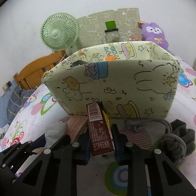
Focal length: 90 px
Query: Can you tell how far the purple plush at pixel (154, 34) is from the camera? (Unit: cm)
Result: Its depth is about 32.5 cm.
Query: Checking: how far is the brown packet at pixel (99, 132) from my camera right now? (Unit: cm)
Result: Estimated at 8.6 cm.
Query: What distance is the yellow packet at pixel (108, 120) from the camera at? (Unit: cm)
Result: 10.5 cm or so.
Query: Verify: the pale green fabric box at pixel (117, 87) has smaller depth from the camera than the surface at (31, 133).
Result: Yep
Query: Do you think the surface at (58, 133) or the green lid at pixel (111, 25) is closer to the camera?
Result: The surface at (58, 133) is closest.
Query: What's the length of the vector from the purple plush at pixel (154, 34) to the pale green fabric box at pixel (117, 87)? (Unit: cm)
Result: That's roughly 46.3 cm.
